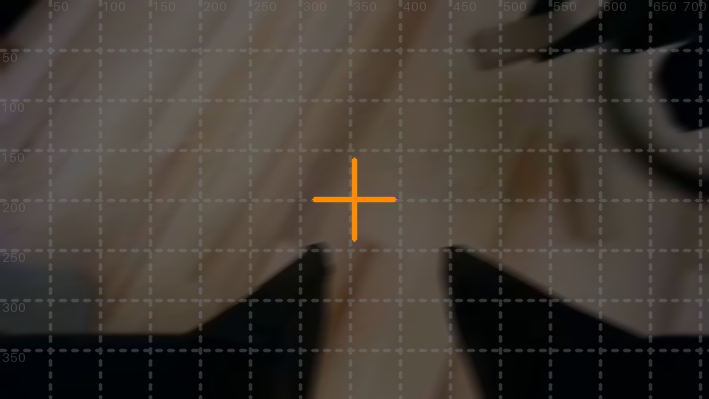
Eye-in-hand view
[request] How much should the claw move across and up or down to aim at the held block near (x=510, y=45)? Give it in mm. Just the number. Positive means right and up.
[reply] [93, 74]
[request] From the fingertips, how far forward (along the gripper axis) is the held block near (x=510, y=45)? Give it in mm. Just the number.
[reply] 167
